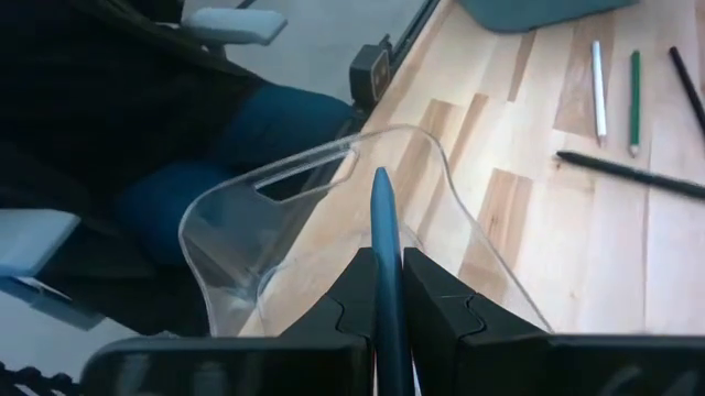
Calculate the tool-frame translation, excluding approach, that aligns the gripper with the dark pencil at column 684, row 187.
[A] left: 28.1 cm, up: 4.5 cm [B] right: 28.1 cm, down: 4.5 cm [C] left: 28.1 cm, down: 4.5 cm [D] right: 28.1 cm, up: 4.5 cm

B

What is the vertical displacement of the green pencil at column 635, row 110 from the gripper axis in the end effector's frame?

Up: 1.3 cm.

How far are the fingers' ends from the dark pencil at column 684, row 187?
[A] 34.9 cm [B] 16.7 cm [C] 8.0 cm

A

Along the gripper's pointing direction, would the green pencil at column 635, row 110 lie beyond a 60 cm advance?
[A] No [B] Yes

A

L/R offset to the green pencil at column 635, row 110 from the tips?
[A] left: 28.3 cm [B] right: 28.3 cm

B

